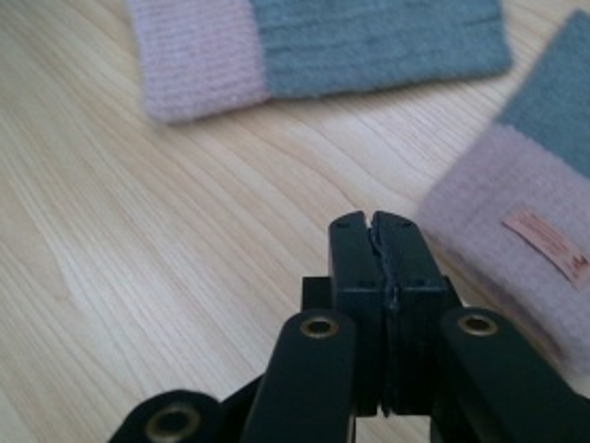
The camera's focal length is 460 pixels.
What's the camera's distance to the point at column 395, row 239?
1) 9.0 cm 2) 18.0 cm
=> 1
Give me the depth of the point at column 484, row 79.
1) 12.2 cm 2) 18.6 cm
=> 2
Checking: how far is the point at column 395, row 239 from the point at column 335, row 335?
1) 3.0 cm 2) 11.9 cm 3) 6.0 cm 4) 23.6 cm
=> 1
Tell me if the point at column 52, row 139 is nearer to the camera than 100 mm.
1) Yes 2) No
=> 2
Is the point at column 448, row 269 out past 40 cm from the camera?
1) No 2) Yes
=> 1
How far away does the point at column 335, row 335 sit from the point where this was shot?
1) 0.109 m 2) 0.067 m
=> 2
